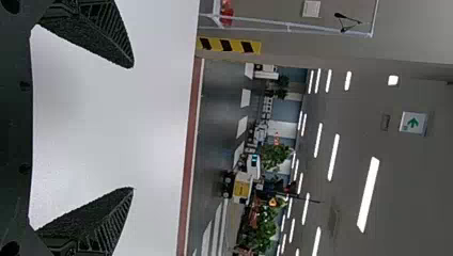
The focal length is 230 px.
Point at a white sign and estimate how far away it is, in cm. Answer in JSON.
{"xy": [412, 125], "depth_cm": 256.0}
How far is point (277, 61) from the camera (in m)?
2.369
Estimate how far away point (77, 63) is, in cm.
22.6
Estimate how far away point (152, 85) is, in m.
0.365
